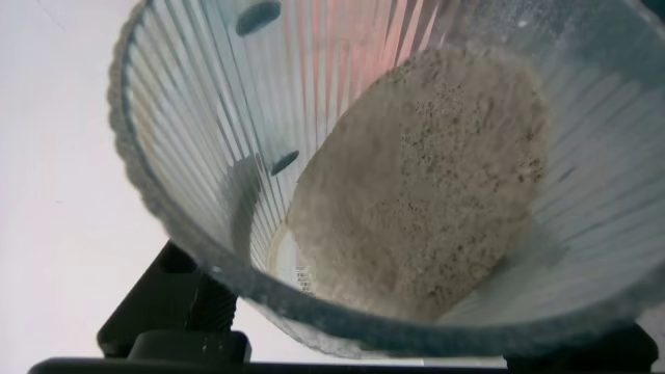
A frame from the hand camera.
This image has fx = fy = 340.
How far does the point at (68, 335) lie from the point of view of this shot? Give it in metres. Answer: roughly 0.29 metres
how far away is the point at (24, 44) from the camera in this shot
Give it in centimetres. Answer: roughly 29 centimetres
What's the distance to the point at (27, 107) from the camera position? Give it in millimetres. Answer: roughly 297 millimetres
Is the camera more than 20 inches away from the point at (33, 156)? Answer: no
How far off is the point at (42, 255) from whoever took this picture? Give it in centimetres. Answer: roughly 30 centimetres
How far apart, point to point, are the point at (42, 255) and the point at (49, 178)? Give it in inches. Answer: roughly 3 inches
